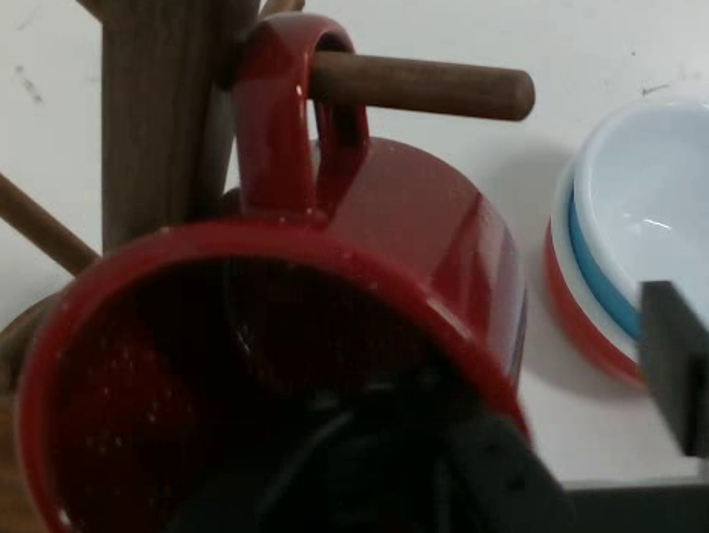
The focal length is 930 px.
- Camera-to-peg @ x=416, y=89 range in m?
- 0.169 m or so.
- Is the surface at x=184, y=191 or the surface at x=247, y=526 the nearer one?
- The surface at x=247, y=526, I think.
- Looking from the camera, how much further away is the surface at x=510, y=197 than the surface at x=366, y=91 in m?
- It's 0.349 m deeper.
- How far from the camera would you say the surface at x=89, y=99 is in m?
- Looks like 0.478 m.
- The surface at x=36, y=436 and the surface at x=533, y=235: which is further from the camera?
- That's the surface at x=533, y=235.
